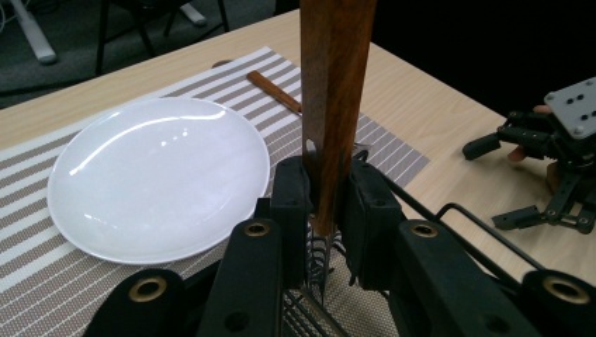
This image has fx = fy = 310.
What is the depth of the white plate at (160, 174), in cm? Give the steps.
Actual size ≈ 19.5 cm
Opposite edges: (49, 181), (267, 181)
Size in pixels = 267 − 49 = 218 px
Distance = focal length × actual size / size in pixels = 310 × 19.5 / 218 = 27.7 cm
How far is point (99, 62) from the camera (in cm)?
127.4
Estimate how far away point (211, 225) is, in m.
0.273
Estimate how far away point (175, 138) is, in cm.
33.5
